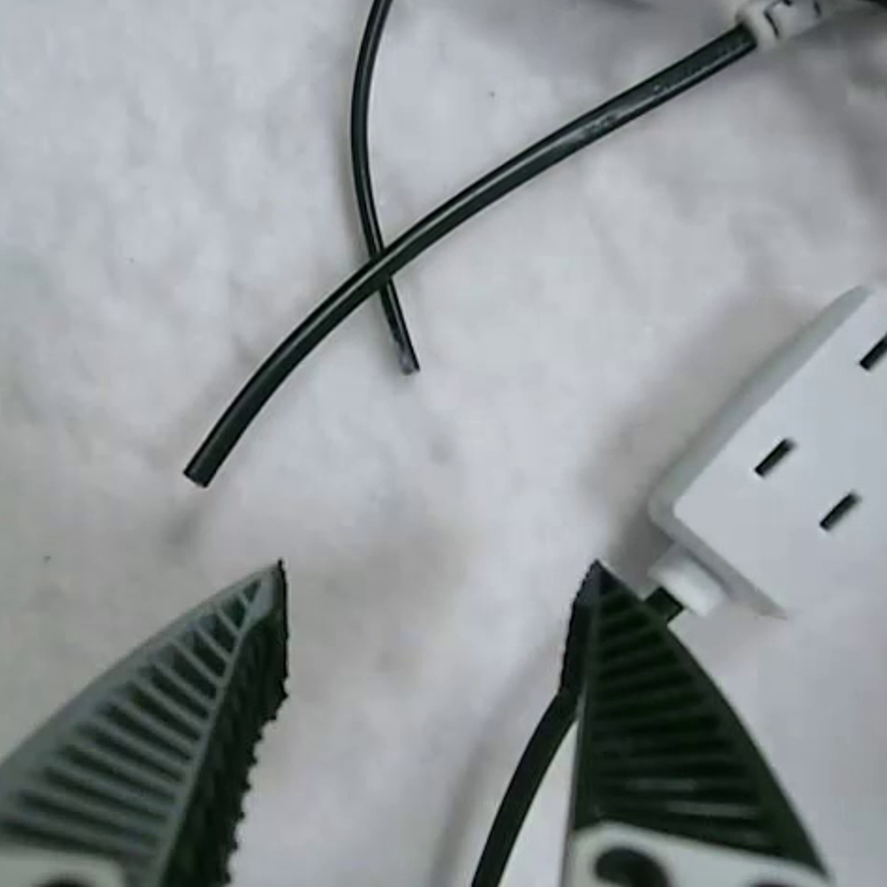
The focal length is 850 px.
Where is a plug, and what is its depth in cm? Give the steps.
Position in the image: (801, 497)
Edge pixels: (793, 342), (793, 609)
Span in the image = 609 - 342 = 267 px
Actual span ≈ 4.5 cm
Distance from the camera = focal length · actual span / span in the image = 850 · 4.5 / 267 = 14.3 cm
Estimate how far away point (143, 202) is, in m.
0.176
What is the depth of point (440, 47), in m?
0.165
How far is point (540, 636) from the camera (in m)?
0.152
